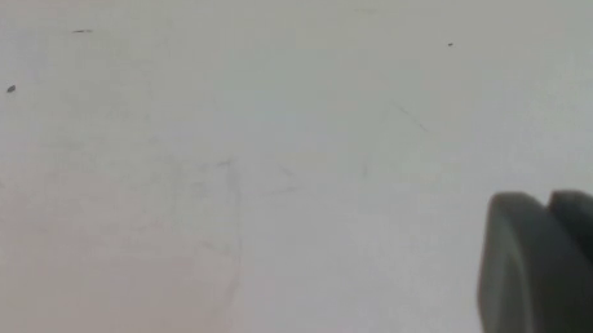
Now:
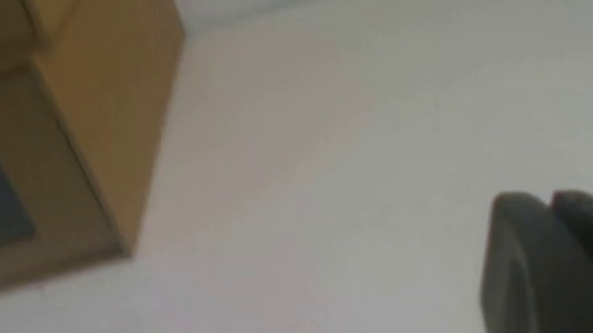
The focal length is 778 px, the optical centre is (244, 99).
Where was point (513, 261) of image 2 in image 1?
on the gripper
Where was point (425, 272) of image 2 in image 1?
[294, 33]
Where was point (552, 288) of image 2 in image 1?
on the gripper
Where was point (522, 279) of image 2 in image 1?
on the gripper
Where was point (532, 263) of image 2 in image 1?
on the gripper
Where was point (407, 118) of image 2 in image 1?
out of view
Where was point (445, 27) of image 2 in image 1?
out of view
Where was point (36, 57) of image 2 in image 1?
out of view
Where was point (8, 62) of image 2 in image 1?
out of view
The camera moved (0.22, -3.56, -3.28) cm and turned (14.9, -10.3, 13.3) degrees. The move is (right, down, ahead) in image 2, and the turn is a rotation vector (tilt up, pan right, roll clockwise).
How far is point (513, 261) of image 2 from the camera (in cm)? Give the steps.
Match in image 1: it moves with the camera, so can't triangulate
Depth ≈ 10.2 cm
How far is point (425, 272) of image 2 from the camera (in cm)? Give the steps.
Match in image 1: (294, 33)
Lens distortion: small
With the camera's turn undone = (294, 33) rotated by (-14.9, 10.3, -13.3) degrees = (445, 210)
Shift in y = 210 - 272 = -62 px
Pixels from centre = 210 - 99 = 111 px
Depth = (focal length * move down - pixels from centre * move ahead) / shift = (778 * (-3.56) - 111 * (-3.28)) / (-62) = (-2769.68 - (-364.08)) / (-62) = -2405.6 / (-62) = 38.8 cm
